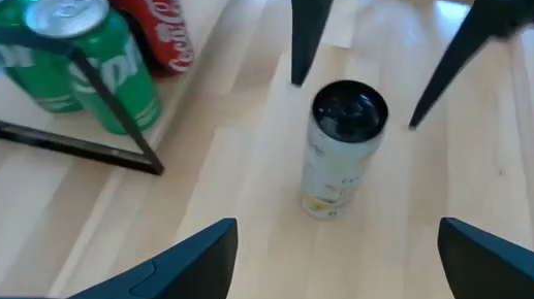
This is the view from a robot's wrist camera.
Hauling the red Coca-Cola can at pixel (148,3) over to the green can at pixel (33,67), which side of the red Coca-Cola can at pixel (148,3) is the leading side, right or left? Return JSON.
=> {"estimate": "left"}
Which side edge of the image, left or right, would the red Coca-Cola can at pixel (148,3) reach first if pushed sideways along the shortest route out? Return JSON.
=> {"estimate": "left"}
